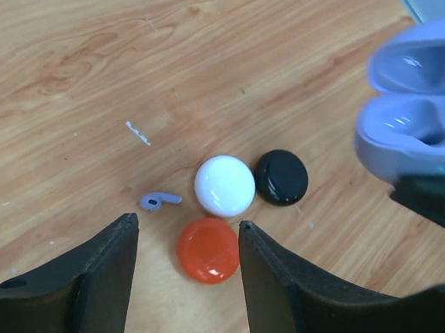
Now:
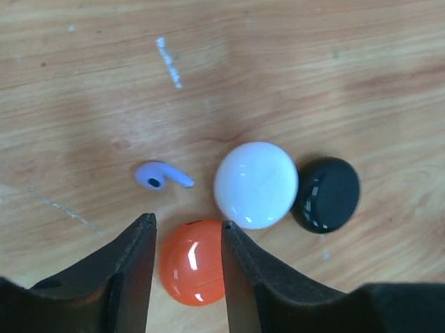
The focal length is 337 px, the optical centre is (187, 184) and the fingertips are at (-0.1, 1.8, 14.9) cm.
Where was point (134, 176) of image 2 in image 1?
[140, 205]
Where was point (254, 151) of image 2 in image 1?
[214, 163]
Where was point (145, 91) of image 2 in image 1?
[129, 153]
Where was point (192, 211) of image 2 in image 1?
[190, 219]
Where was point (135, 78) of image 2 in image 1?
[120, 148]
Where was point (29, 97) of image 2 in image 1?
[63, 179]
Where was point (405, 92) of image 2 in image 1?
[306, 95]
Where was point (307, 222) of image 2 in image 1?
[277, 200]
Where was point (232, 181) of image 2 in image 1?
[206, 187]
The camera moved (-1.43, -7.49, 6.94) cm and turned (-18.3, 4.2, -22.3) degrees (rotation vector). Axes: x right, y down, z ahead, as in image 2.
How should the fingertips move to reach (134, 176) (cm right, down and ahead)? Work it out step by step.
Match in image 1: (140, 205)
Lens distortion: small
Corrected for the turn = (140, 205) rotated by (18.3, -4.2, 22.3) degrees = (129, 72)
Disparity in y = 72 - 176 = -104 px
Pixels from centre = 72 - 184 = -112 px
Depth = (focal length · move down - pixels from centre · move ahead) / disparity = (337 · (-7.49) - (-112) · 6.94) / (-104) = (-2524.13 - (-777.28)) / (-104) = -1746.85 / (-104) = 16.8 cm
Right of the camera = (x - centre x) · depth / focal length = (134 - 187) · 16.8 / 337 = -2.6 cm
Down from the camera = (y - centre y) · depth / focal length = (176 - 184) · 16.8 / 337 = -0.4 cm
Offset = (right, down, depth) - fingertips = (-2.6, -0.4, 16.8) - (-0.1, 1.8, 14.9) = (-2.5, -2.2, 1.9) cm
Between the fingers? no
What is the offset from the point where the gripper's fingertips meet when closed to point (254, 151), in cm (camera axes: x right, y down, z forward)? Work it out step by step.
Match in image 1: (214, 163)
Lens distortion: small
Corrected for the turn = (214, 163) rotated by (18.3, -4.2, 22.3) degrees = (219, 60)
Disparity in y = 60 - 151 = -91 px
Pixels from centre = 60 - 184 = -124 px
Depth = (focal length · move down - pixels from centre · move ahead) / disparity = (337 · (-7.49) - (-124) · 6.94) / (-91) = (-2524.13 - (-860.56)) / (-91) = -1663.57 / (-91) = 18.3 cm
Right of the camera = (x - centre x) · depth / focal length = (254 - 187) · 18.3 / 337 = 3.6 cm
Down from the camera = (y - centre y) · depth / focal length = (151 - 184) · 18.3 / 337 = -1.8 cm
Offset = (right, down, depth) - fingertips = (3.6, -1.8, 18.3) - (-0.1, 1.8, 14.9) = (3.7, -3.6, 3.4) cm
Between the fingers? no
